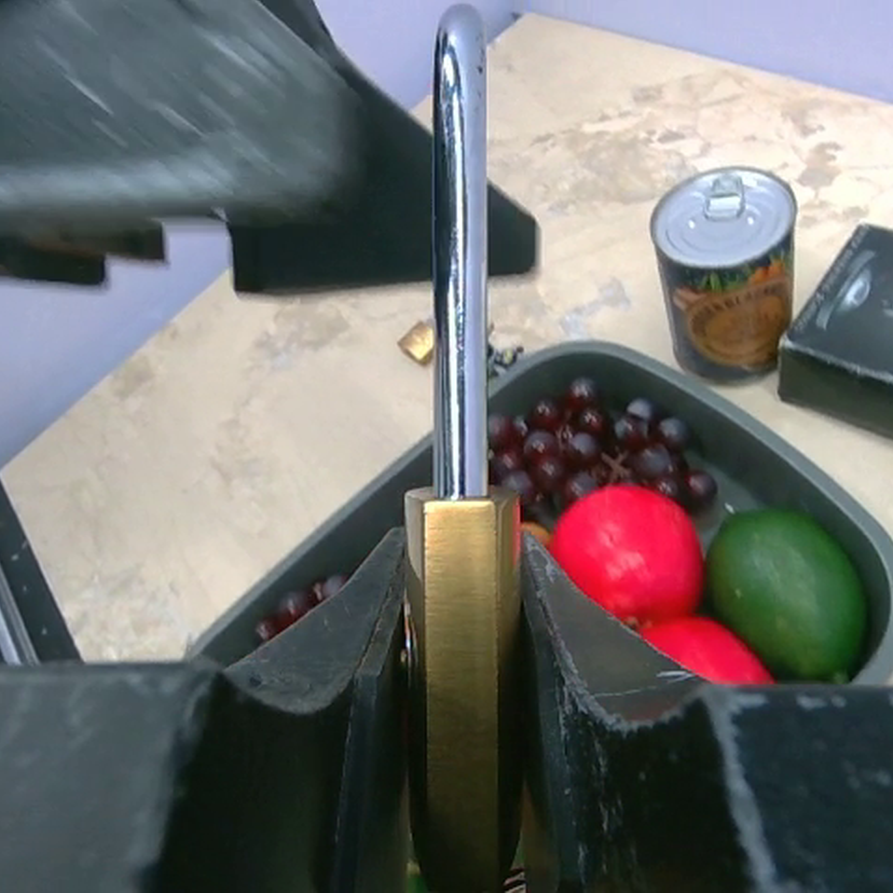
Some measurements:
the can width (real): 0.07 meters.
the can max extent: 0.12 meters.
